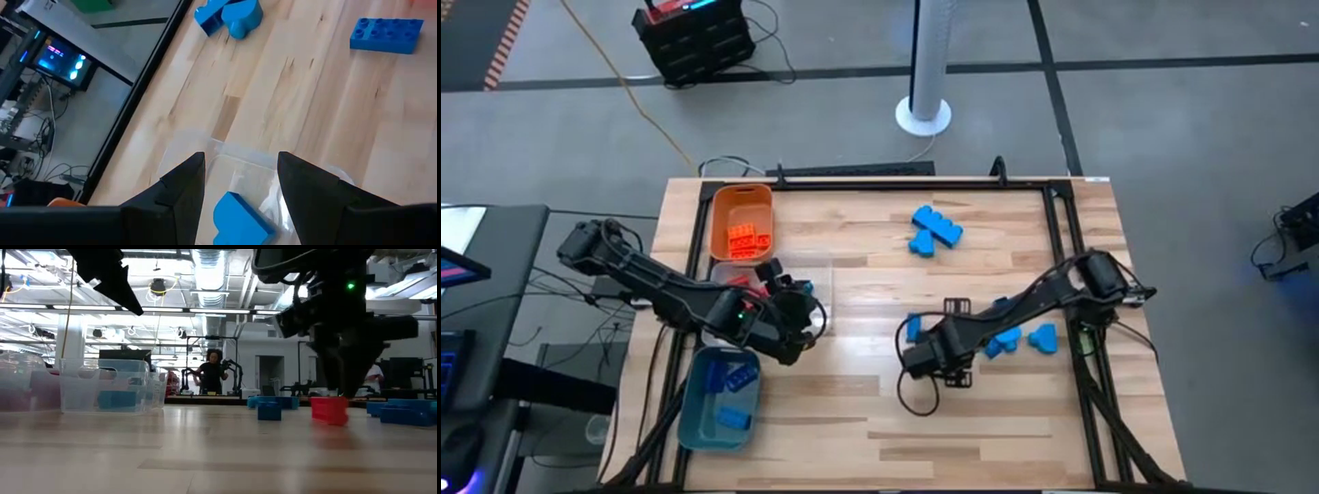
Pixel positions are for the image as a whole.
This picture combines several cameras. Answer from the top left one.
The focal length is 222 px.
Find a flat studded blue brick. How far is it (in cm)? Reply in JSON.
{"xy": [386, 34], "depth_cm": 25.0}
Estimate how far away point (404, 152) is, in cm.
21.9
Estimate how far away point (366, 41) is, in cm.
26.4
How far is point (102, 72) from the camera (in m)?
2.354
